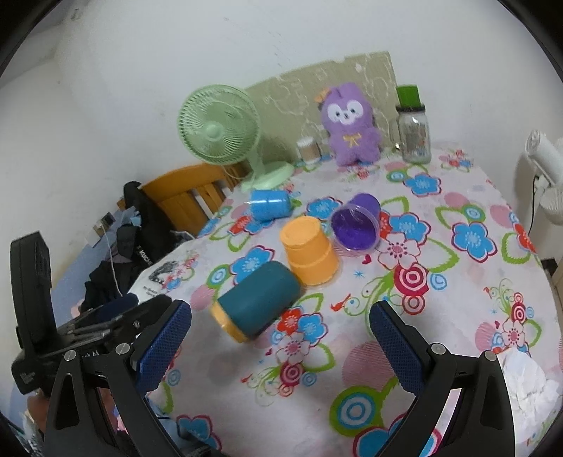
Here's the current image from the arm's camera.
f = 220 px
Where along the depth axis is pixel (123, 110), counting from the camera, in cm?
65.5 cm
Between pixel (383, 128) and pixel (404, 169), which is further from where the shot was taken?
Pixel (383, 128)
how far between pixel (404, 169) and pixel (187, 340)
Answer in cm.
54.9 cm
depth of pixel (367, 70)
Answer in cm.
40.3 cm
Please tell me the depth of pixel (271, 385) as seen from the camera. Answer in cm.
20.5 cm
Find the distance between pixel (165, 248) and the camera. Answer in cm.
95.5 cm
Would pixel (187, 340) be more than 10 cm from the camera in this shot? Reply YES or NO.
YES
